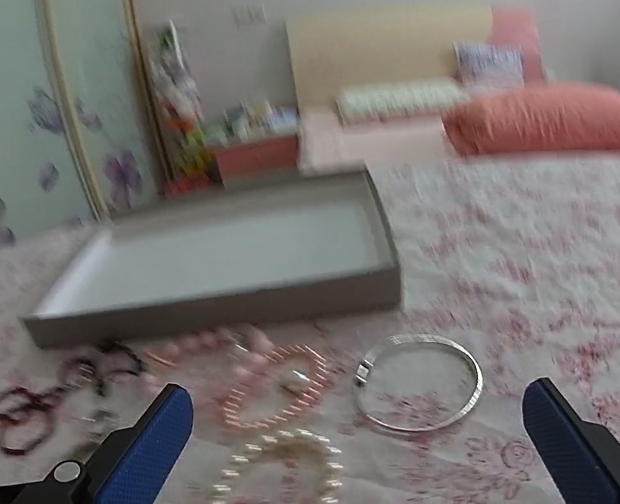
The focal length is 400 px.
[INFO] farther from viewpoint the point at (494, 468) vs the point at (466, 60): the point at (466, 60)
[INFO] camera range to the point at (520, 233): 31.6 cm
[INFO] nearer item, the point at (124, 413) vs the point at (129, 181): the point at (124, 413)
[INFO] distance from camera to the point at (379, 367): 22.2 cm
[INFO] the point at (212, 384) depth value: 23.2 cm
